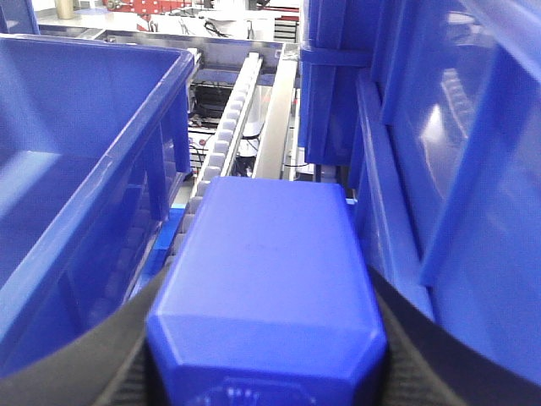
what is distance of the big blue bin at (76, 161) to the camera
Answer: 61.0cm.
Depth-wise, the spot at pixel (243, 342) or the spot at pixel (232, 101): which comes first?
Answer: The spot at pixel (243, 342).
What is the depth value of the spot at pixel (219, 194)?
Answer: 12.5cm.
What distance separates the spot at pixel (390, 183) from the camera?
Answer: 33.2cm.
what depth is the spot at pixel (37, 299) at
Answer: 23.4cm.
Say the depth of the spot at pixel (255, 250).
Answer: 9.8cm.
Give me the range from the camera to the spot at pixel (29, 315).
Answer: 22.7cm.
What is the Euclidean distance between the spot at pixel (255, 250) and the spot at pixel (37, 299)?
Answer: 19.2cm.
